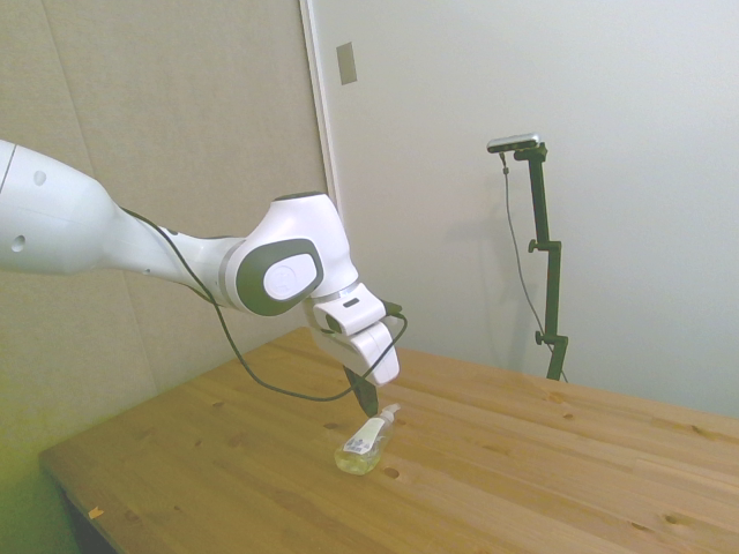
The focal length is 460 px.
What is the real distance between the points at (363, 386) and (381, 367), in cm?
10.3
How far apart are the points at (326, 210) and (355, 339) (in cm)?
16.5
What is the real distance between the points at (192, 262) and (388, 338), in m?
0.268
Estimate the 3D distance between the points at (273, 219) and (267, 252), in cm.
5.3
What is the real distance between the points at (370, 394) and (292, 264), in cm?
25.5
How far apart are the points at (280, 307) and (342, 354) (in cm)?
15.6
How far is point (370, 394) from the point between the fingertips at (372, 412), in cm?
4.3
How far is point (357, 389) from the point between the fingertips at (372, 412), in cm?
5.0
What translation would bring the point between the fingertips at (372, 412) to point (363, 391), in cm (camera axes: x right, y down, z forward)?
-1.4, -4.0, -3.4
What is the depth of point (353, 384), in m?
0.683
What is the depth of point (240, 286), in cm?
50.8
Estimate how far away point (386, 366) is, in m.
0.575
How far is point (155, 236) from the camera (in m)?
0.541
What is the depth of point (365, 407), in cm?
68.2
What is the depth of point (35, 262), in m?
0.386
